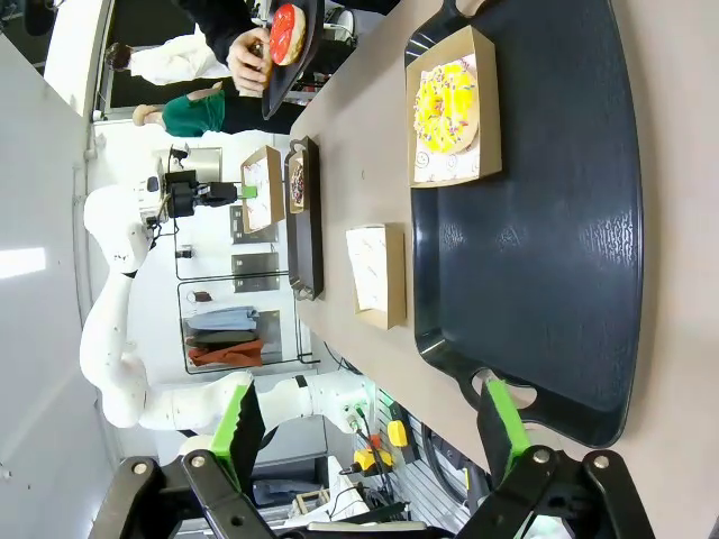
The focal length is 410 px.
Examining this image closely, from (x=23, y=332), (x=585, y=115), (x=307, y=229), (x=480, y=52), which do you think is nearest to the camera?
(x=585, y=115)

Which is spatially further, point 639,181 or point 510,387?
point 510,387

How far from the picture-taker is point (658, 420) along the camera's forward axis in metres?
0.211

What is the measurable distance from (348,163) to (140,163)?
13.470 feet

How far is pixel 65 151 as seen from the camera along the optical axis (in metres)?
3.072

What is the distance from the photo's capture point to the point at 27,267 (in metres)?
2.386

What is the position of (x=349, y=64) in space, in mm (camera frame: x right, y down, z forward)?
(-27, -386, 666)

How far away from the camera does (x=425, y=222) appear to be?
452 millimetres

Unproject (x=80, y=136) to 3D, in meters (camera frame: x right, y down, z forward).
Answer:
(-3.026, -1.515, 3.407)

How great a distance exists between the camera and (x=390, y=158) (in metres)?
0.549

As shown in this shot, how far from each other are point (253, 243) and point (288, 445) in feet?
7.464

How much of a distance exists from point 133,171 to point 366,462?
4.156 m

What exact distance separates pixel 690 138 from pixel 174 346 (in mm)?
4613

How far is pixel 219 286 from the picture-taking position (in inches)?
164.52

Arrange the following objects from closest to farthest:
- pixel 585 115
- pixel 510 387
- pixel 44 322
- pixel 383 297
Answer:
pixel 585 115, pixel 510 387, pixel 383 297, pixel 44 322

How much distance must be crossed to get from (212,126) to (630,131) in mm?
2950

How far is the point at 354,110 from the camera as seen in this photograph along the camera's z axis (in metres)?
0.664

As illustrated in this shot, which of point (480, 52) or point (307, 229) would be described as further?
point (307, 229)

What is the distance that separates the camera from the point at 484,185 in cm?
36.8

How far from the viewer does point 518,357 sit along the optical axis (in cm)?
34.3

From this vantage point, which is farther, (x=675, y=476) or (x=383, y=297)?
(x=383, y=297)

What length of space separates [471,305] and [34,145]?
362.0 centimetres

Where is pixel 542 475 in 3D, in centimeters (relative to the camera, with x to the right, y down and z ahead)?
(4.2, 4.6, 8.2)
